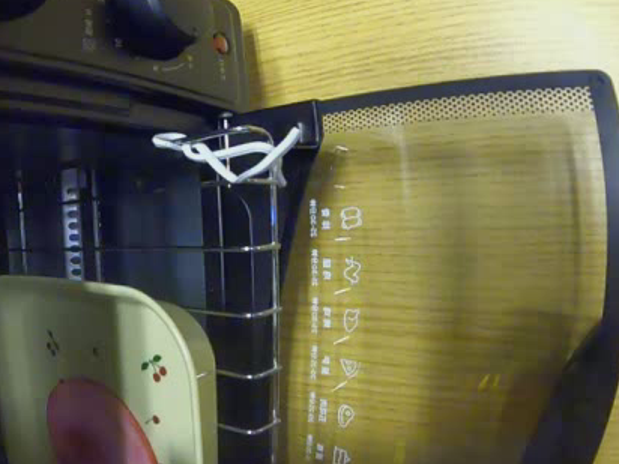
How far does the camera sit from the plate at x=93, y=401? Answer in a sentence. From where the picture was taken, the plate at x=93, y=401 is about 168 mm away.
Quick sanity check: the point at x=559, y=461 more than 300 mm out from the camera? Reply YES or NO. NO
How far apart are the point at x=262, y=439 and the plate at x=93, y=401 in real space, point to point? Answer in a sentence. Taking depth into account, the point at x=262, y=439 and the plate at x=93, y=401 are 73 mm apart.
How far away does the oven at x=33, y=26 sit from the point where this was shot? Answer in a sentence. The oven at x=33, y=26 is at a depth of 110 mm.
